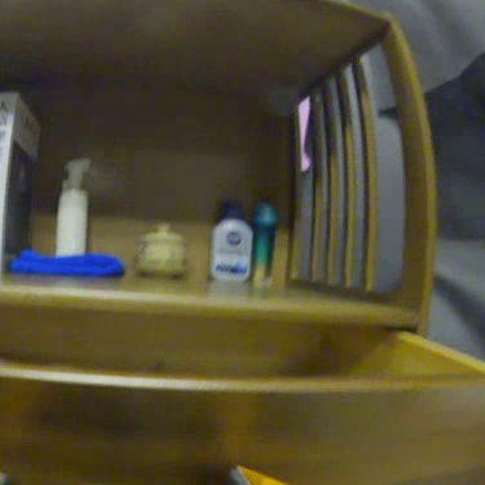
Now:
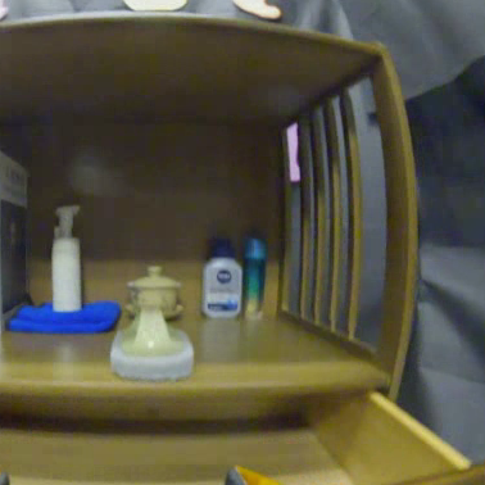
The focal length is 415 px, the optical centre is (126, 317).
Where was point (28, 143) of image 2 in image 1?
[43, 103]
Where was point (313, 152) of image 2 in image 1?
[326, 119]
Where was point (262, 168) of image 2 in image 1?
[274, 141]
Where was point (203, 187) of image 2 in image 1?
[214, 154]
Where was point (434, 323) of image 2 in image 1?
[443, 316]
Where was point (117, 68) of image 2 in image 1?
[141, 23]
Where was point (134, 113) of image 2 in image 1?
[150, 78]
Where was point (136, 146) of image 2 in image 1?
[150, 112]
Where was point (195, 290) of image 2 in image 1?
[203, 252]
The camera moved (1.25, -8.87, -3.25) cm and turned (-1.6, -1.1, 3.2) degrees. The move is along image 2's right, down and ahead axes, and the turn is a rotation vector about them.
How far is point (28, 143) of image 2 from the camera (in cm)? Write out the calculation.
Match in image 1: (43, 103)
Lens distortion: too large to triangulate
Depth ≈ 63.2 cm
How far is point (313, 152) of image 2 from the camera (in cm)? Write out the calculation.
Match in image 1: (326, 119)
Lens distortion: too large to triangulate
Depth ≈ 47.7 cm
